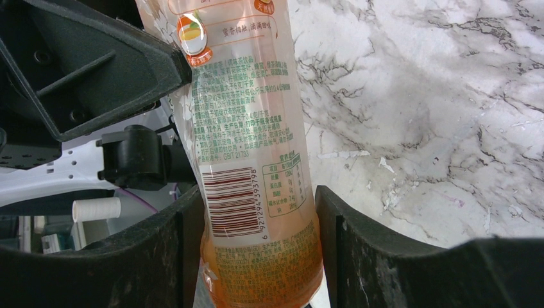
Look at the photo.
<question>My fingers vs the red-and-white label at (231, 179): how far apart, left to right? I need it in cm. No need to be exact. Just the number. Use signs: + is right.</question>
<answer>-1</answer>
<question>Estimate depth: the bottle at (237, 109). I need it in cm. No need to be exact. Just the number.</question>
<answer>10</answer>
